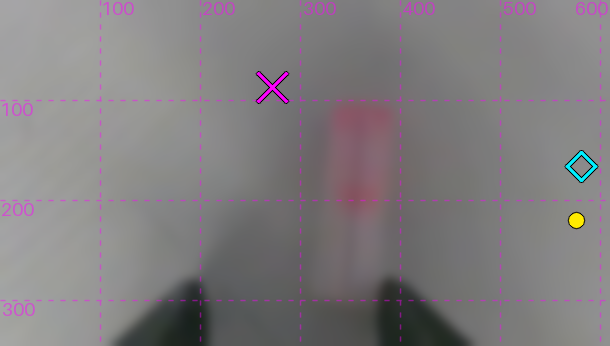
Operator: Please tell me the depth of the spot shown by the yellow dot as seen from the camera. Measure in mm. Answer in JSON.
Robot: {"result_mm": 156}
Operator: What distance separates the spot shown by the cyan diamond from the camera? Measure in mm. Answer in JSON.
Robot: {"result_mm": 157}
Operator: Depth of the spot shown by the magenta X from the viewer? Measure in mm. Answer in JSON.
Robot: {"result_mm": 157}
